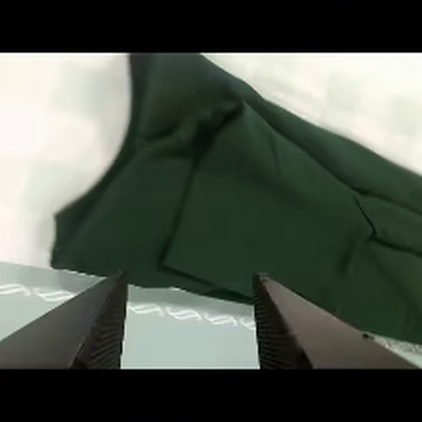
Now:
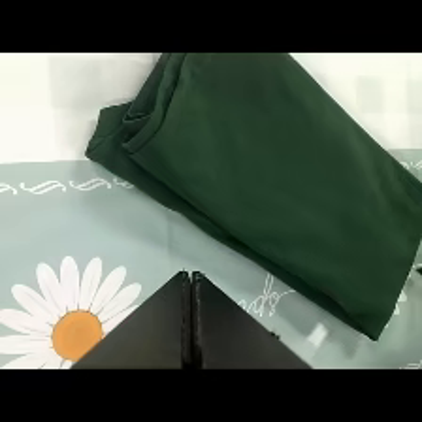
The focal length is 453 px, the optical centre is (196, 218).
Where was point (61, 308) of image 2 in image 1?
out of view
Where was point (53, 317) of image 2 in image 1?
out of view
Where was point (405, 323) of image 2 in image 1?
out of view
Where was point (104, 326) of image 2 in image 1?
out of view
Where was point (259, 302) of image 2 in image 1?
out of view
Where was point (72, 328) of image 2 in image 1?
out of view
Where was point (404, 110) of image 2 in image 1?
out of view
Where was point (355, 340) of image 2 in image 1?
out of view
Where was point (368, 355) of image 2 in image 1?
out of view
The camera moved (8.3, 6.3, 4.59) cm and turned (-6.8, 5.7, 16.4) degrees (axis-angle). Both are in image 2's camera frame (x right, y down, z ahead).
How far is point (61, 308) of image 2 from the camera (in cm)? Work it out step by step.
Same point in image 1: out of view, so can't triangulate
Estimated depth ≈ 33.6 cm
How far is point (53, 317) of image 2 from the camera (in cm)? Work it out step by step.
Same point in image 1: out of view, so can't triangulate
Estimated depth ≈ 33.3 cm
